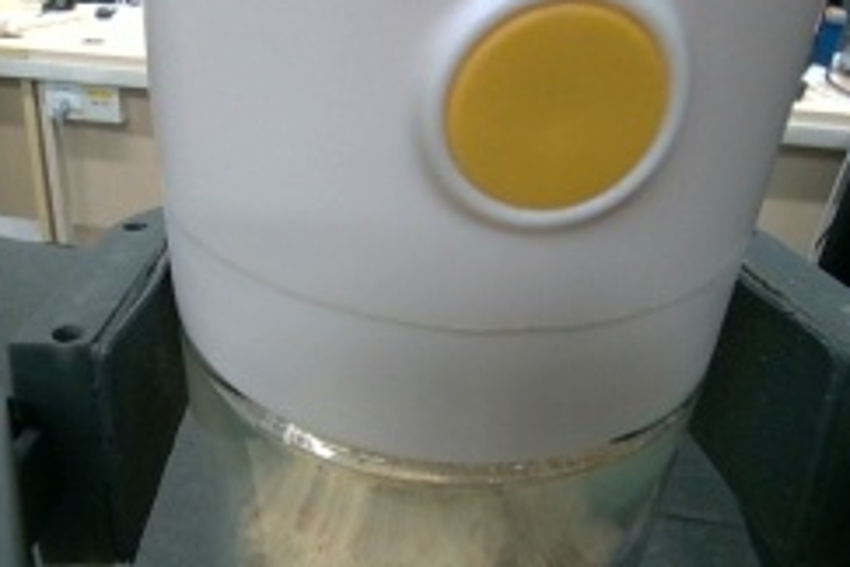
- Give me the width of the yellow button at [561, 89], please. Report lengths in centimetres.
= 1.5
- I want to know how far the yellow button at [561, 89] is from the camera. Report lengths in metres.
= 0.049
